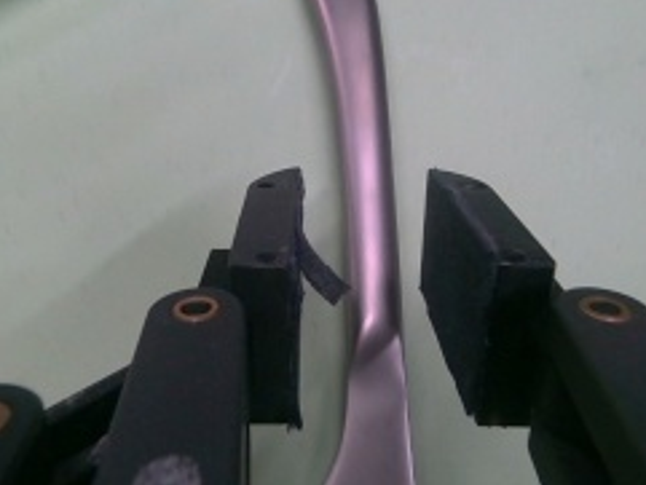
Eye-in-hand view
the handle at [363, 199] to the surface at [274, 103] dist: 3.3 cm
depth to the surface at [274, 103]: 14.0 cm
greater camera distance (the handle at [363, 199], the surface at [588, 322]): The handle at [363, 199]
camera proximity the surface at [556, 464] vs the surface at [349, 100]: The surface at [556, 464]
